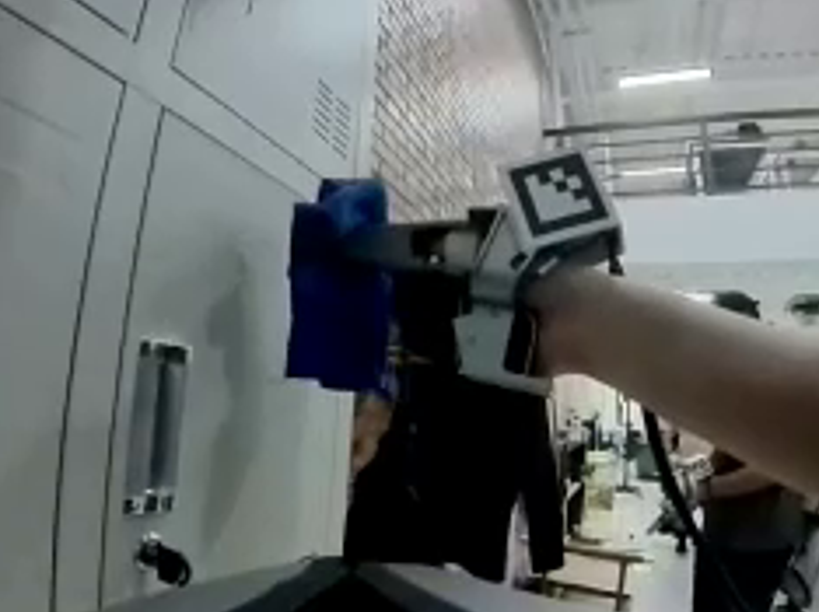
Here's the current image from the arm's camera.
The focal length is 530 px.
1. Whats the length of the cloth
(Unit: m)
0.155 m
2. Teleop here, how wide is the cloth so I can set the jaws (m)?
0.072 m
